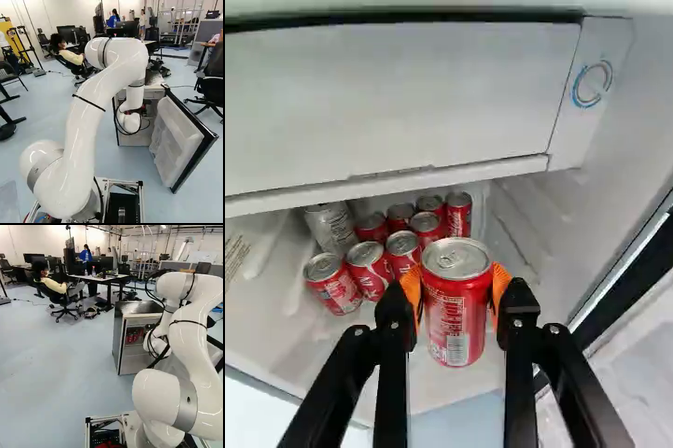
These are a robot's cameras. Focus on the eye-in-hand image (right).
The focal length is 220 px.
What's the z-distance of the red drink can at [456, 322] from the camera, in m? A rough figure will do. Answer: Approximately 0.17 meters.
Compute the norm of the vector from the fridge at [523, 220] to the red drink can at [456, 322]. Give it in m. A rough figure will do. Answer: roughly 0.29 meters
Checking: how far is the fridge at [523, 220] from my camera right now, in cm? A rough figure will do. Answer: Close to 41 centimeters.
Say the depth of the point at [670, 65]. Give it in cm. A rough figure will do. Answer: Estimated at 16 centimeters.
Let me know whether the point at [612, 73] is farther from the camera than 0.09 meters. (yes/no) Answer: Yes
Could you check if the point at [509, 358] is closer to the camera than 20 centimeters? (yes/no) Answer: Yes
